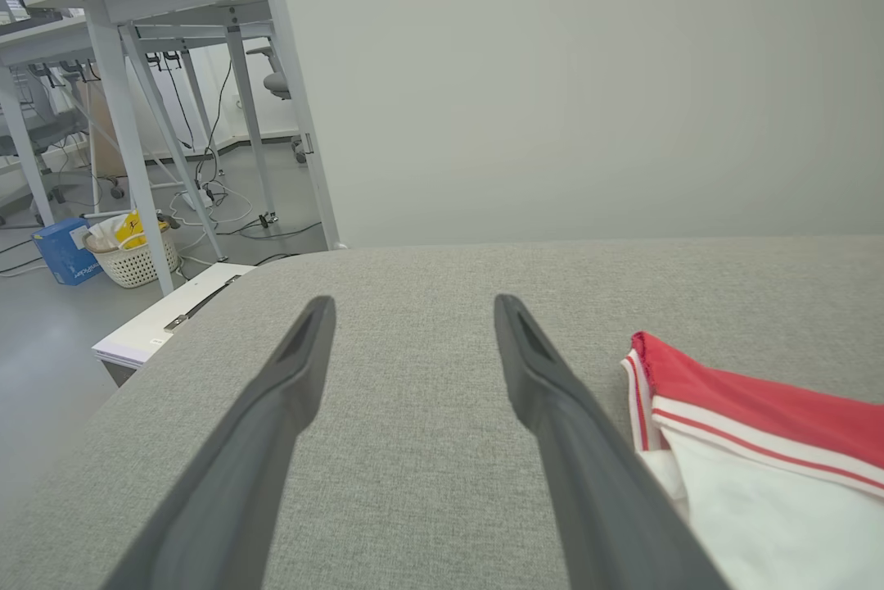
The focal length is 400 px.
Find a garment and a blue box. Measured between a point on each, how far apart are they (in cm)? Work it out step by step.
Garment: at (782, 461), depth ~ 19.1 cm
Blue box: at (73, 265), depth ~ 143.4 cm
Gap in the image plane ~ 139.2 cm
Depth gap = 143.4 - 19.1 = 124.3 cm
Distance = sqrt(gap in the image plane**2 + depth gap**2) = sqrt(139.2**2 + 124.3**2) = 186.6 cm
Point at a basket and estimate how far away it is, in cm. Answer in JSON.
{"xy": [127, 265], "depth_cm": 134.1}
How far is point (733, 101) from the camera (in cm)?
50.9
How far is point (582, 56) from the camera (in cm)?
52.8
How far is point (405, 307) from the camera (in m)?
0.359
